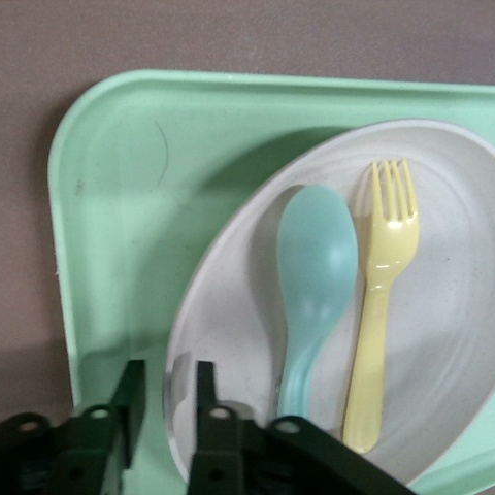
- Still short of the plate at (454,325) after the jaws advance 0.1 m straight ahead? (yes/no)
- no
- In the wrist view, how should the gripper be shifted to sit in line with the fork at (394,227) in m?
- 0.090 m right and 0.072 m up
- quick check: the plate left or right of the tool tip
- right
- Tell me the gap between the fingertips and the tray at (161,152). (in m)
- 0.100 m
- Where is the plate vertically relative to where my hand is pointing, in the wrist camera image in m?
- 0.021 m up
- Estimate how far from the lens the fork is. (in m)
- 0.159 m
